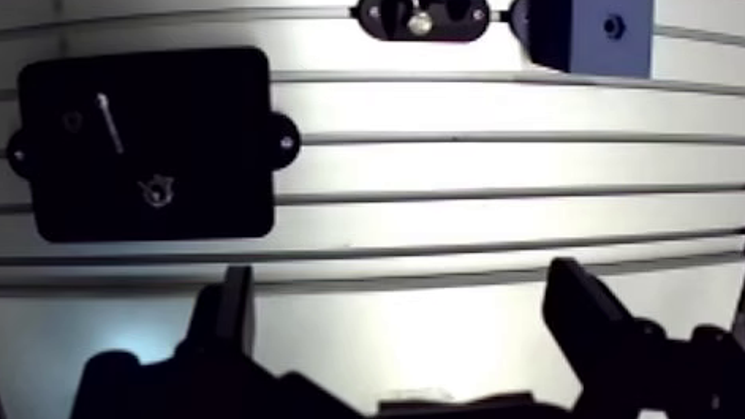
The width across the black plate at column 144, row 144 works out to 152 millimeters.
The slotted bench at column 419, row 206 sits 502 millimeters from the camera.
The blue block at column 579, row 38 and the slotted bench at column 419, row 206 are 192 millimeters apart.
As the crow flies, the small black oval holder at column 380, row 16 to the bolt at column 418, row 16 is 29 millimeters.
